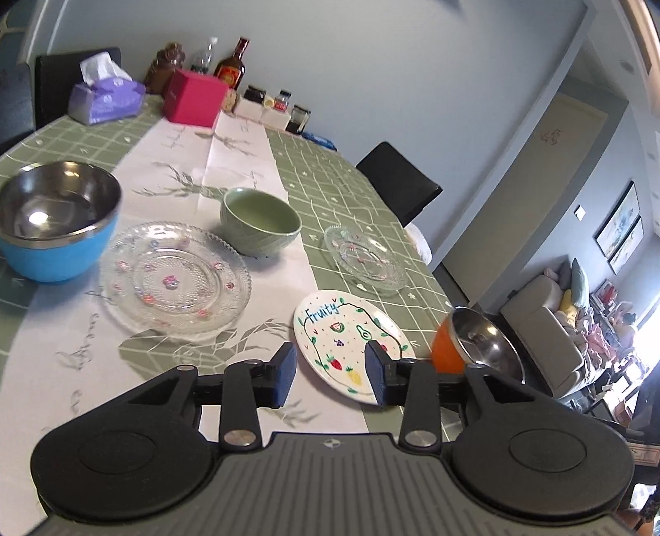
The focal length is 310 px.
front-most of the spot at column 377, row 29, the spot at column 486, row 284	spot at column 377, row 29
range to the spot at column 433, row 100 (centimeters)	108.9
the spot at column 207, row 189 distance from viewpoint (centimeters)	42.3
depth at the spot at column 290, row 79 (centimeters)	91.7
the spot at column 550, row 178 depth beyond the spot at column 262, row 73 (centimeters)	113.5
